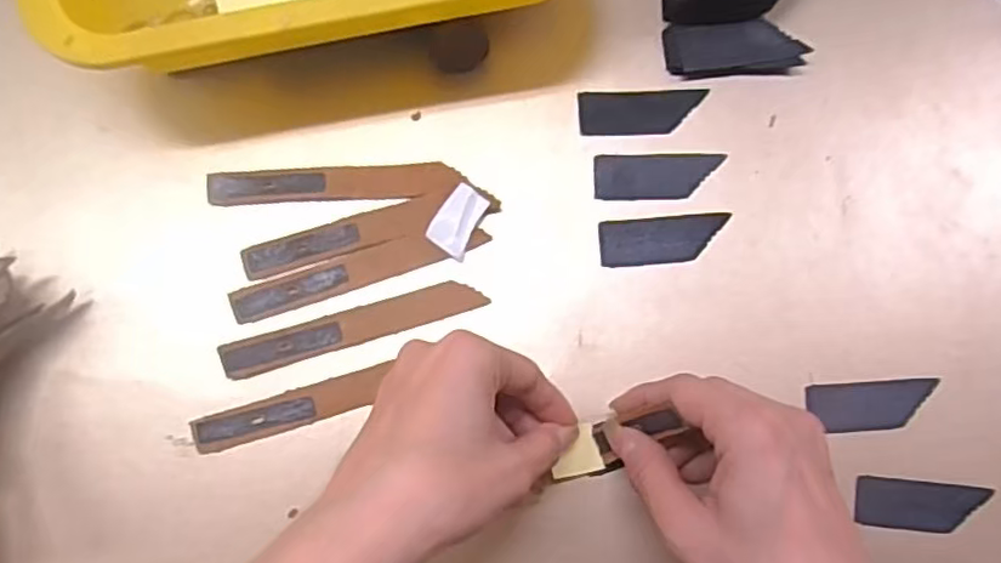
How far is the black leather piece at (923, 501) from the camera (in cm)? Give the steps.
Edges: (854, 486), (992, 499)
Physical span ≈ 6.6 cm
Span in the image = √((992 - 854)² + (499 - 486)²) = 139 px
Focal length ≈ 730 px
Depth = focal length × physical span / span in the image = 730 × 6.6 / 139 = 34.7 cm
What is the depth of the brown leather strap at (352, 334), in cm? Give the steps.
Edges: (222, 366), (478, 291)
Physical span ≈ 12.7 cm
Span in the image = √((478 - 222)² + (366 - 291)²) = 267 px
Depth = focal length × physical span / span in the image = 730 × 12.7 / 267 = 34.7 cm
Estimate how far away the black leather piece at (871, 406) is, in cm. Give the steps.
Edges: (804, 397), (937, 387)
Physical span ≈ 6.5 cm
Span in the image = √((937 - 804)² + (397 - 387)²) = 133 px
Depth = focal length × physical span / span in the image = 730 × 6.5 / 133 = 35.7 cm
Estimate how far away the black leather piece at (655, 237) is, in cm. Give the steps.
Edges: (597, 234), (727, 223)
Physical span ≈ 6.4 cm
Span in the image = √((727 - 597)² + (234 - 223)²) = 130 px
Depth = focal length × physical span / span in the image = 730 × 6.4 / 130 = 35.9 cm
